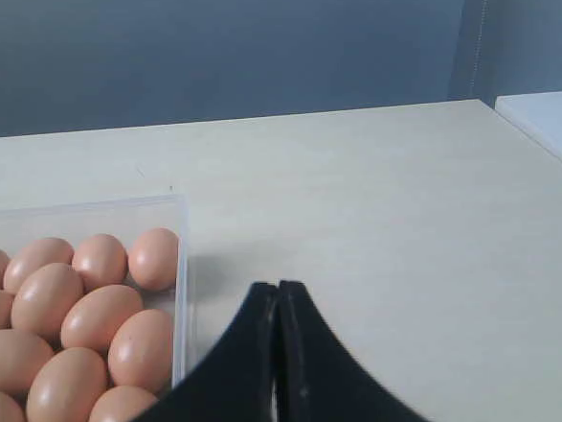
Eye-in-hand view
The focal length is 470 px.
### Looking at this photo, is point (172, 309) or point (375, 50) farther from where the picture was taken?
Point (375, 50).

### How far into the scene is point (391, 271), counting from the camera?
39.4 cm.

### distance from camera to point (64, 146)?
58.9 cm.

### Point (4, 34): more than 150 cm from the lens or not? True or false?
False.

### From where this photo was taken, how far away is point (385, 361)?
32.4 cm.

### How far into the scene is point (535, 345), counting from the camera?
33.2 cm.

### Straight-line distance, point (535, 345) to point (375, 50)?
63.8 cm.

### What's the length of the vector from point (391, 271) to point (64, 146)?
43.1 cm.

